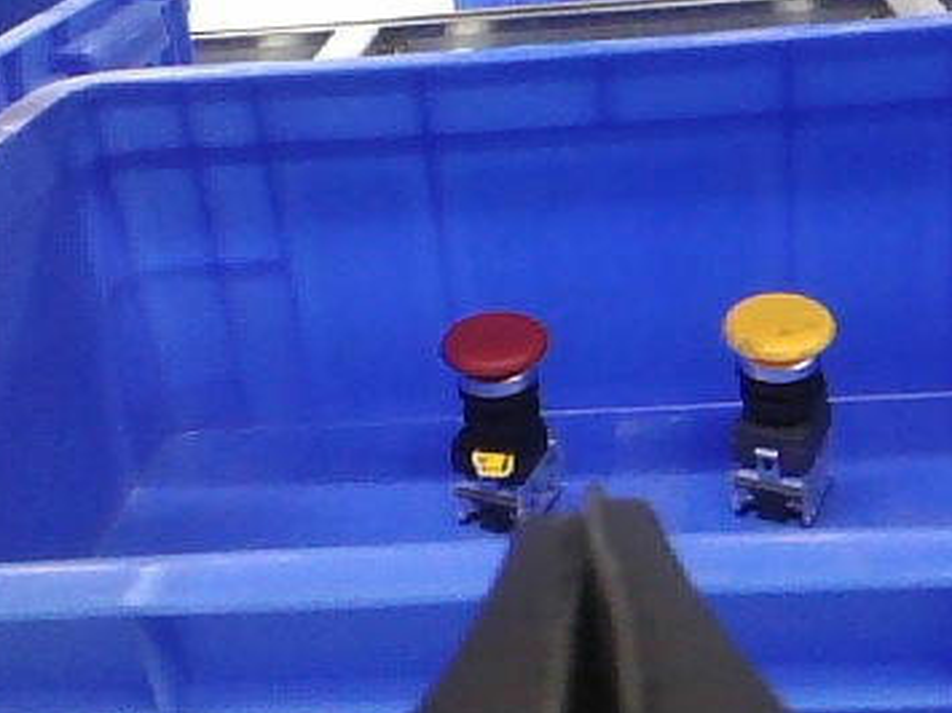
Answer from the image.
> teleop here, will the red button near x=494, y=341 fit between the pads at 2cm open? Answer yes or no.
No.
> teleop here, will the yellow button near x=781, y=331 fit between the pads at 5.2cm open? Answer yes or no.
Yes.
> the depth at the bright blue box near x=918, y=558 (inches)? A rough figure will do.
Its depth is about 8in.
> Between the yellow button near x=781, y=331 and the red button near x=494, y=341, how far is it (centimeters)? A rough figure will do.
The distance is about 10cm.
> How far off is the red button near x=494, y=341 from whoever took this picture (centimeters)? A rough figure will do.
Around 47cm.
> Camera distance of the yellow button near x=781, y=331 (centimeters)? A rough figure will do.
46cm.
